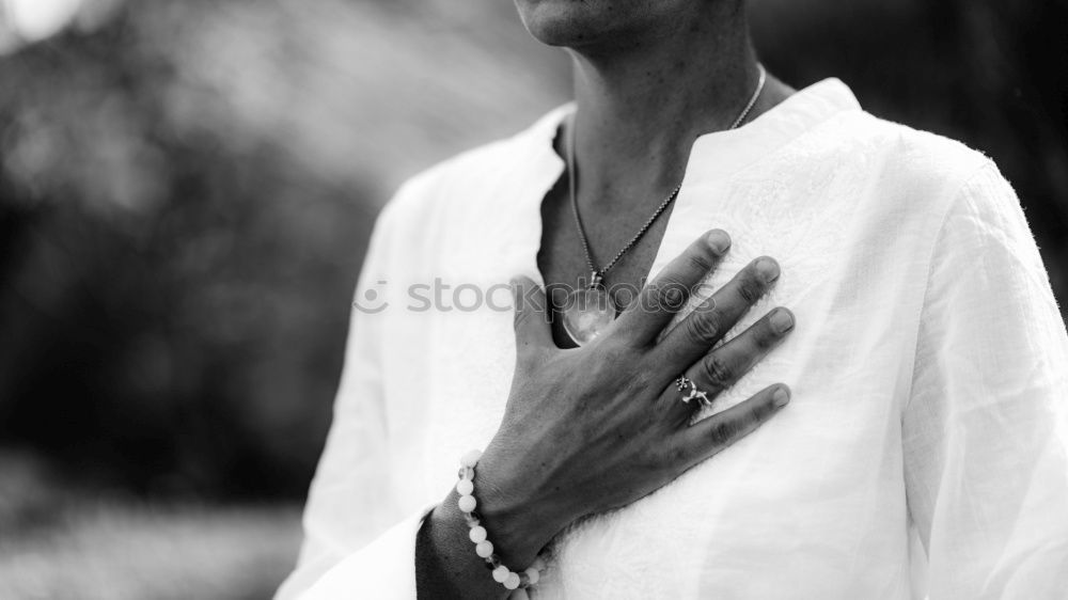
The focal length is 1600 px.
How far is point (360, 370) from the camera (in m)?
0.972
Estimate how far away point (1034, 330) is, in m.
0.729
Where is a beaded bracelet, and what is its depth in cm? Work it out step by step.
Location: (482, 535)
Edges: (460, 458), (522, 597)
Span in pixels = √((522 − 460)² + (597 − 458)²) = 152 px
Actual span ≈ 7.6 cm
Depth = focal length × actual span / span in pixels = 1600 × 7.6 / 152 = 80.0 cm
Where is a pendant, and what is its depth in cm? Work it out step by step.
Location: (587, 313)
Edges: (575, 342), (599, 277)
Span in pixels = √((599 − 575)² + (342 − 277)²) = 69 px
Actual span ≈ 3.7 cm
Depth = focal length × actual span / span in pixels = 1600 × 3.7 / 69 = 85.8 cm
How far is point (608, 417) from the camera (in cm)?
78.2
